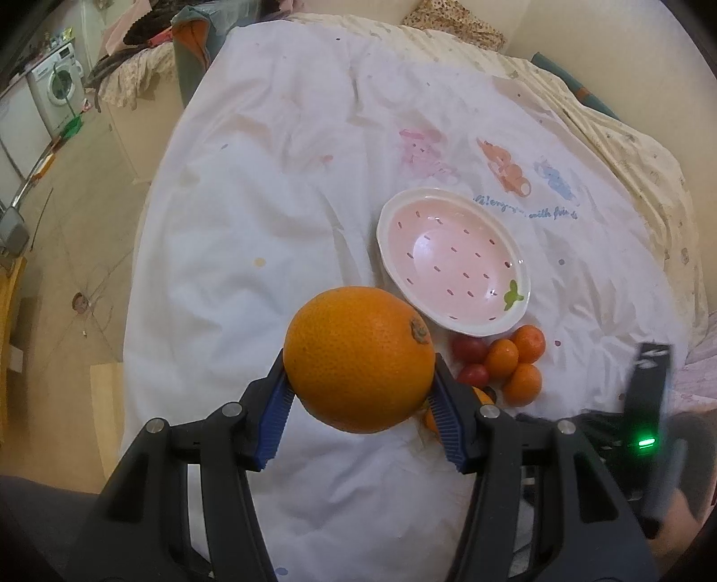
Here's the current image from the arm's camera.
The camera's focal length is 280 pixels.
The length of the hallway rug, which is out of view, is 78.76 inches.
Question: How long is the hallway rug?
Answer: 78.76 inches

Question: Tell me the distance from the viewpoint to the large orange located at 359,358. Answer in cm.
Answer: 8.4 centimeters

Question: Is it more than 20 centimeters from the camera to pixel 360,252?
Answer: yep

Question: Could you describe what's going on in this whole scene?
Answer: A black two-fingered gripper is holding a piece of orange citrus fruit above a bed or similar surface covered with a wrinkled white sheet. A pink plate with a white rim lies on the sheet with several small red and orange fruits next to it, and another black device with a green light is at the right. In the background at the upper left there is a washing machine and a pile of cloth.

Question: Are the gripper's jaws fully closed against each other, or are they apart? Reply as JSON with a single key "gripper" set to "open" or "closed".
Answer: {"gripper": "open"}

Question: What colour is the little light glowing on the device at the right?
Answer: Green

